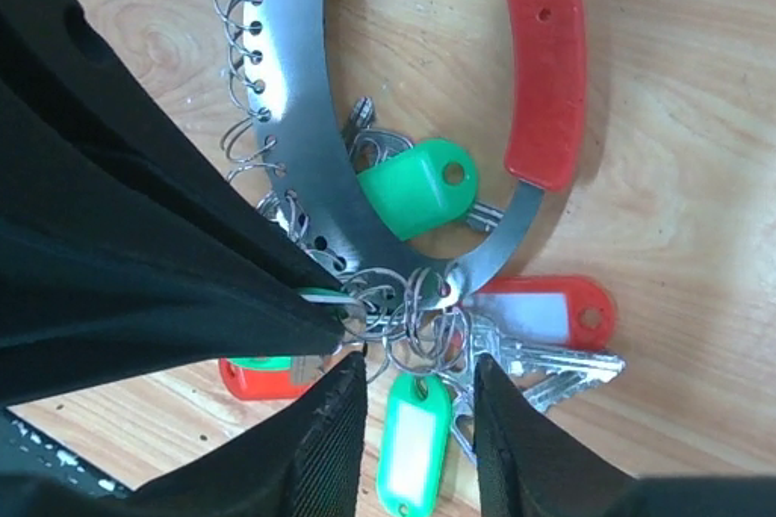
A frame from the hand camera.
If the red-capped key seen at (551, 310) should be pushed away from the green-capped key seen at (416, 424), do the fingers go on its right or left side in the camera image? left
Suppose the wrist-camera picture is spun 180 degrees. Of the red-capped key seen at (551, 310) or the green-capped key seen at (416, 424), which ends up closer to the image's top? the green-capped key
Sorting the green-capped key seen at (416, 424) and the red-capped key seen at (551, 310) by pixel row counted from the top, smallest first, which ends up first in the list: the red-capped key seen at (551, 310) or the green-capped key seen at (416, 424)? the red-capped key
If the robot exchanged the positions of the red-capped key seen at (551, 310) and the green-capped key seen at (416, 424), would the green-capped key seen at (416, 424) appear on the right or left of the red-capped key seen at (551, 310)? right
